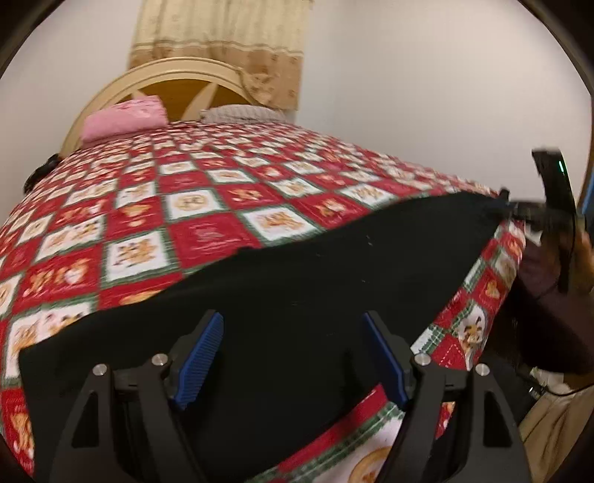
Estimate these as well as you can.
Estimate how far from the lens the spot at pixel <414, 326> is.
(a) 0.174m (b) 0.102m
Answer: (a) 0.174m
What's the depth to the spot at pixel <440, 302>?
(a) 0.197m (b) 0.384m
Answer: (a) 0.197m
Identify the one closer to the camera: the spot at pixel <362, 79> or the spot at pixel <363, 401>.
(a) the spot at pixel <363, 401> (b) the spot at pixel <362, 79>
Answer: (a) the spot at pixel <363, 401>
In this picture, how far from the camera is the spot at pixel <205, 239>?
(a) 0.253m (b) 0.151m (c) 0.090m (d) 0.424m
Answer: (a) 0.253m
